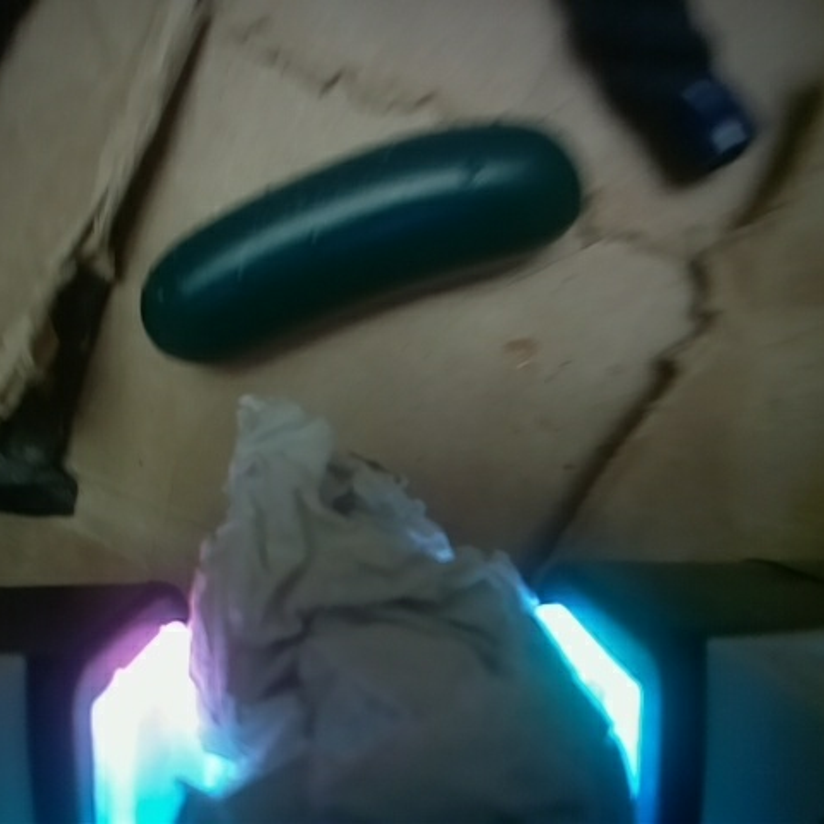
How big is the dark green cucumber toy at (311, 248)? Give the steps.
Physical size ≈ 7.0 cm
Edge pixels: (142, 308), (566, 159)
Size in pixels = √((566 − 142)² + (308 − 159)²) = 449 px
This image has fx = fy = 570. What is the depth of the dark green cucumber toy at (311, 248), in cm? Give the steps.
Depth = focal length × physical size / size in pixels = 570 × 7.0 / 449 = 8.9 cm
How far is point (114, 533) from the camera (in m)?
0.12
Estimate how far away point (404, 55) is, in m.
0.10
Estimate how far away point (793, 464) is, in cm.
10.0
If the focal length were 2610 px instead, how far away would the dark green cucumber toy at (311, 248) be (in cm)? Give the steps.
Depth = focal length × physical size / size in pixels = 2610 × 7.0 / 449 = 40.7 cm
